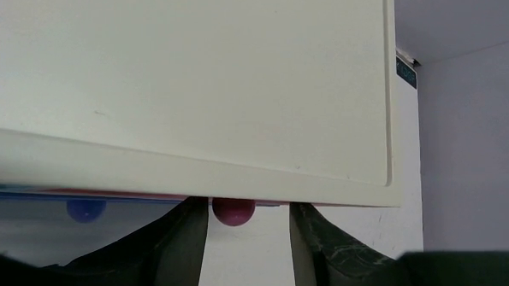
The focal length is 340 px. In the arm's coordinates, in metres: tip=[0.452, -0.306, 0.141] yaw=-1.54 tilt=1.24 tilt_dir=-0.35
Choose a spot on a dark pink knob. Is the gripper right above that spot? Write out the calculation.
Dark pink knob: at (234, 212)
Spot straight below the gripper: (247, 201)
Error right in the image ≈ -0.006 m
Error up in the image ≈ -0.005 m
Image right, in the arm's axes = (cos(yaw), sin(yaw)) = (cos(-1.54), sin(-1.54)) = (0.031, -1.000)
Image up, in the arm's axes = (-sin(yaw), cos(yaw)) = (1.000, 0.031)
Move = error right · image right + error up · image up = -0.006 · (0.031, -1.000) + (-0.005) · (1.000, 0.031) = (-0.005, 0.006) m
Goal = tip + move = (0.452, -0.306) + (-0.005, 0.006) = (0.447, -0.300) m
Distance to move = √((-0.005)² + 0.006²) = 0.008 m
Lined up (within 0.02 m)? 0.008 < 0.02, so yes
